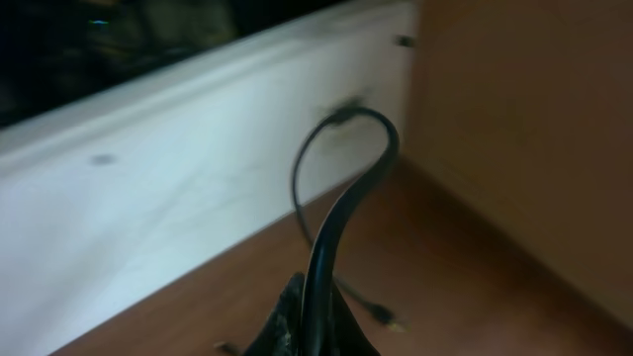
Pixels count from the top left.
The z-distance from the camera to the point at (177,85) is 17.8 in.
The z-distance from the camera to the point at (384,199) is 30.2 in.
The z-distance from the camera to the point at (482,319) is 22.4 in.
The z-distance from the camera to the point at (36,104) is 16.4 in.
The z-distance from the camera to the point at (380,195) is 30.5 in.
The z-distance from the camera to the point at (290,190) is 28.1 in.
